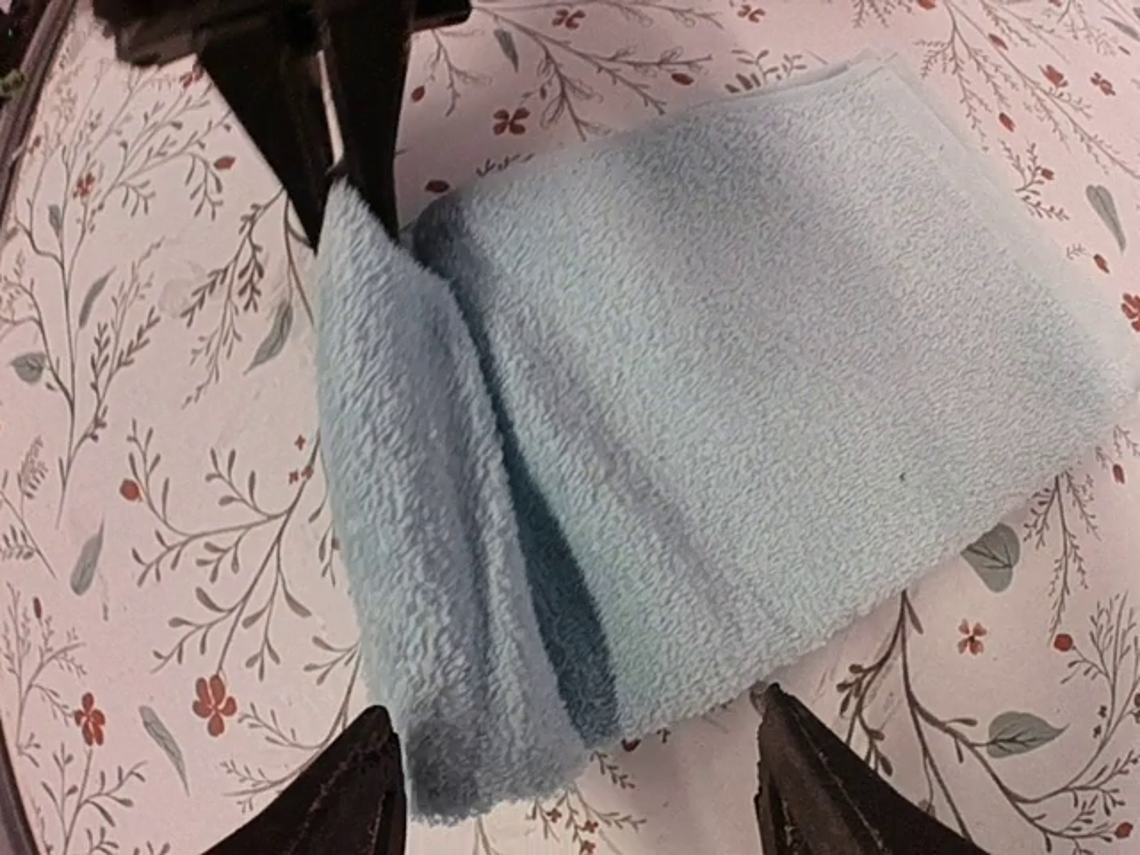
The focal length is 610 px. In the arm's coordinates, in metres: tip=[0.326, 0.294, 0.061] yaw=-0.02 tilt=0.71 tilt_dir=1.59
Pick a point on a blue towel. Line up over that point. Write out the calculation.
Blue towel: at (690, 382)
Where the gripper would land: (585, 699)
Error right in the picture ≈ 0.028 m
Error up in the picture ≈ 0.075 m
Picture right, in the arm's axes = (cos(yaw), sin(yaw)) = (cos(-0.02), sin(-0.02)) = (1.000, -0.020)
Picture up, in the arm's axes = (-sin(yaw), cos(yaw)) = (0.020, 1.000)
Move = error right · picture right + error up · picture up = 0.028 · (1.000, -0.020) + 0.075 · (0.020, 1.000) = (0.030, 0.074) m
Goal = tip + move = (0.326, 0.294) + (0.030, 0.074) = (0.356, 0.368) m
Length of the move = √(0.030² + 0.074²) = 0.080 m
Lined up to begin with (within 0.02 m)? 0.080 ≥ 0.02, so no
